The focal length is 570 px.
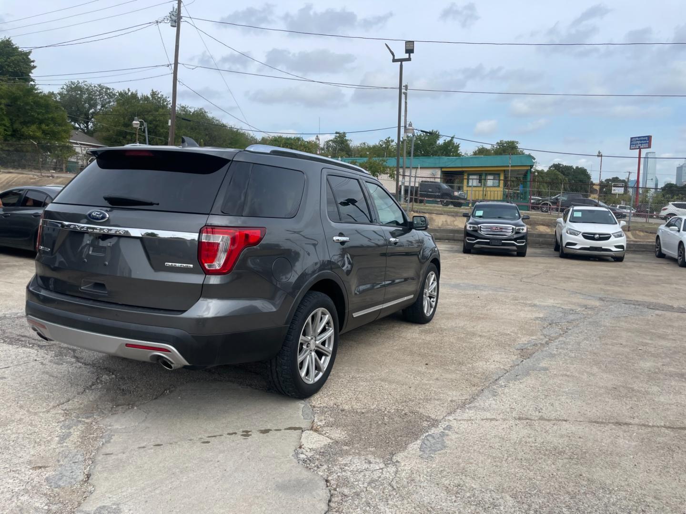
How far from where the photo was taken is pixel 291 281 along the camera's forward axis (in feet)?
13.0

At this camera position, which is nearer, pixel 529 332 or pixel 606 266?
pixel 529 332

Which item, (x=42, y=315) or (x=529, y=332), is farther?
(x=529, y=332)

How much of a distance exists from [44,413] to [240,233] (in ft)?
6.00

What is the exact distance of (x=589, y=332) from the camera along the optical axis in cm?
686

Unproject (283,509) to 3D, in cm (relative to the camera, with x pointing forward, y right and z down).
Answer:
(279, -29, 123)

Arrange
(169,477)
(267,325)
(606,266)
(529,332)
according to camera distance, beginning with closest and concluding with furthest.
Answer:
(169,477)
(267,325)
(529,332)
(606,266)

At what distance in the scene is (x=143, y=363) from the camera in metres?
4.91

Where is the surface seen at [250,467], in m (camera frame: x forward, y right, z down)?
(3.22, -0.52, 1.18)

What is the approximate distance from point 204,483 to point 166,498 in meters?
0.21

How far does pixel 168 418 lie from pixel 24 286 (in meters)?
5.48

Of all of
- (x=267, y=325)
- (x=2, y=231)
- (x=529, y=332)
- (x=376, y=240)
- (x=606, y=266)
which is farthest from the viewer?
(x=606, y=266)

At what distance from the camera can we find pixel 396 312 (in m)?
7.12

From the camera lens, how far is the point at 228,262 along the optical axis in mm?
3545

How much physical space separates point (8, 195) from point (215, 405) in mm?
9199

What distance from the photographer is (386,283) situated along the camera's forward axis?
5.59 meters

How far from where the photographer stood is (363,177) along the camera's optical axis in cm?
569

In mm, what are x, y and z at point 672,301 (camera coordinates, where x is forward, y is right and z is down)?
(9492, 5450, 737)

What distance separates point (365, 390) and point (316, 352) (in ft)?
1.68

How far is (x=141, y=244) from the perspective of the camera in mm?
3572

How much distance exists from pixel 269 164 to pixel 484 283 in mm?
7448

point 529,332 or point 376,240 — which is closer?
point 376,240

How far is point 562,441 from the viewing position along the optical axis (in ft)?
12.2
